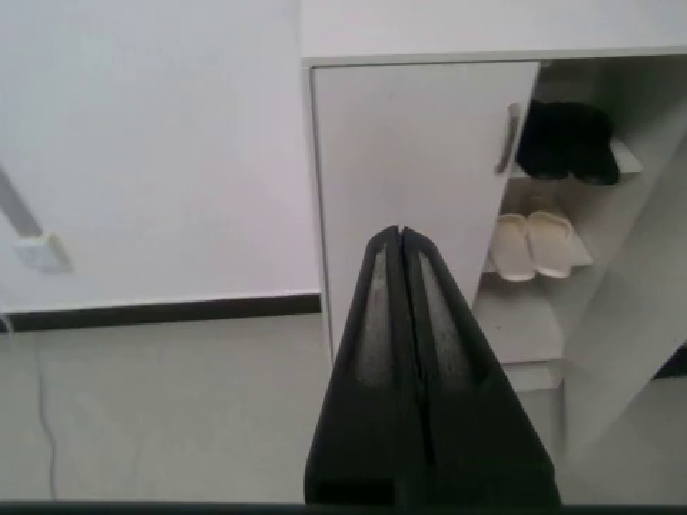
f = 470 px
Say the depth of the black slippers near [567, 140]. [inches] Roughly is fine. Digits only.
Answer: 30
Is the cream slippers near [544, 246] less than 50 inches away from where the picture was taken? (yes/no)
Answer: yes
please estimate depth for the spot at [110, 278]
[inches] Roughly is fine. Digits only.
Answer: 45
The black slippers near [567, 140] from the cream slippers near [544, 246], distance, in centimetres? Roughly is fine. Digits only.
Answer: 23
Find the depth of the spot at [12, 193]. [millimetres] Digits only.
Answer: 944
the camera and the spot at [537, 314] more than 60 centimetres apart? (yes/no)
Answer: yes
